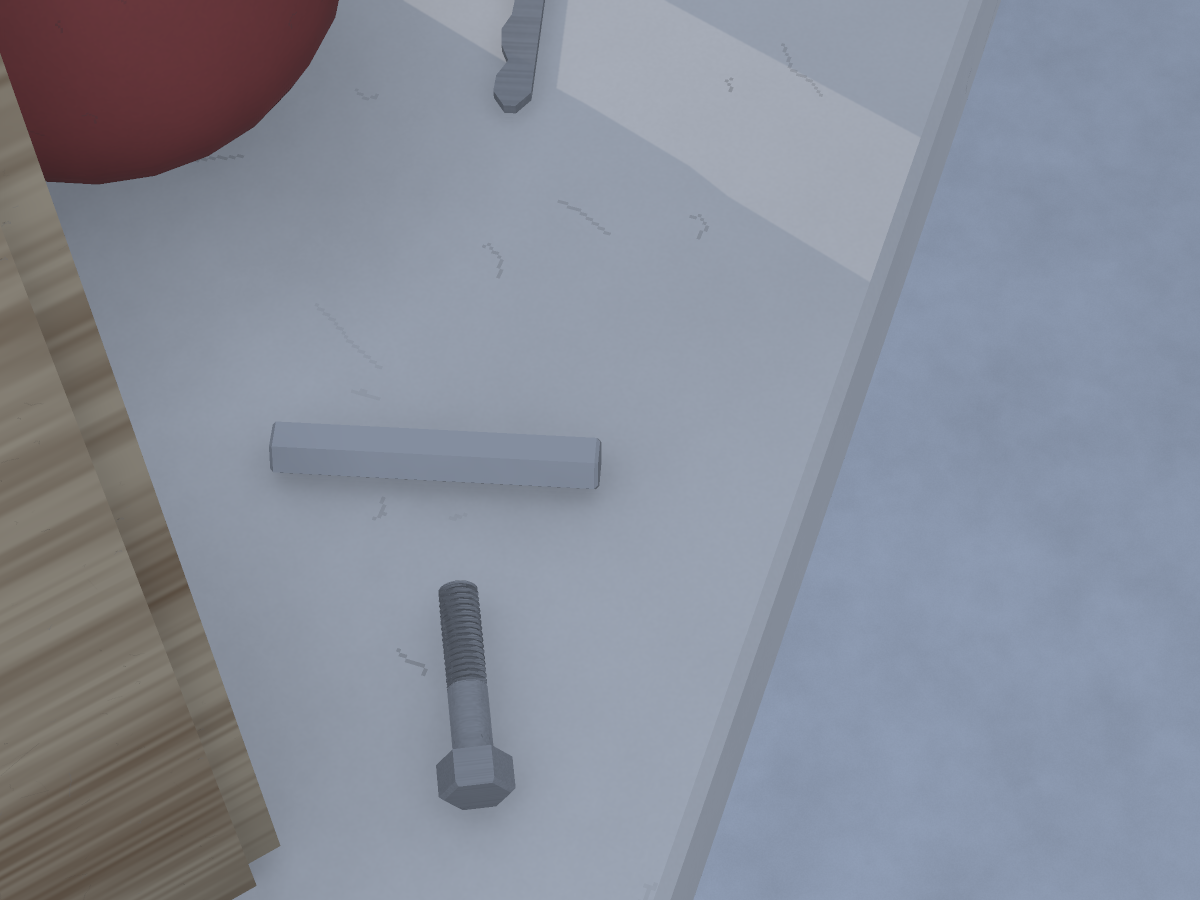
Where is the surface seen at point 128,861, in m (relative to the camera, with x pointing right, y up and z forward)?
(-0.060, -0.053, 0.322)

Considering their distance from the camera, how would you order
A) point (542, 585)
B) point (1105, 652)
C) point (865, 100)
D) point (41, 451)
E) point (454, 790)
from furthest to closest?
point (1105, 652), point (865, 100), point (542, 585), point (454, 790), point (41, 451)

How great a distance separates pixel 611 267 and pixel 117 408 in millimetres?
159

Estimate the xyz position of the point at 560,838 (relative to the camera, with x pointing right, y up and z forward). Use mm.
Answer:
(-6, -54, 351)

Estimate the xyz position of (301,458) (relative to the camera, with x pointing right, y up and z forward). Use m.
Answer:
(-0.045, -0.001, 0.377)

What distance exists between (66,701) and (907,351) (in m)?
1.246

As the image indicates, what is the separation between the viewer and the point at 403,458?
376 mm

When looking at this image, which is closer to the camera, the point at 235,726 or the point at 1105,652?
the point at 235,726

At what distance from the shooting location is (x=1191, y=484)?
1.449 m

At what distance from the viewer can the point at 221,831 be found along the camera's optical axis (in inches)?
12.98

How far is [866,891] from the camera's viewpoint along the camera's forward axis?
1325 millimetres

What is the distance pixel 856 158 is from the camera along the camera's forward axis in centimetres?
41.2

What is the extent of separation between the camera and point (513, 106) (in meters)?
0.416

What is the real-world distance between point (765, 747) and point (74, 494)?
1.136 meters

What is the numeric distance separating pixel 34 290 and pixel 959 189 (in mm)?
1368

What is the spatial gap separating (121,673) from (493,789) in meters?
0.077

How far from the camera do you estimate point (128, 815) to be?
312 millimetres

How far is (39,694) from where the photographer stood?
0.916 feet

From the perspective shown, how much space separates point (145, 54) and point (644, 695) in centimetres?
11.8

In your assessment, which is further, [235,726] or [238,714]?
[238,714]

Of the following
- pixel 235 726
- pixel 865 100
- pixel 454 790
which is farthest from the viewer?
pixel 865 100

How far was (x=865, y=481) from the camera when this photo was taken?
1.456 metres
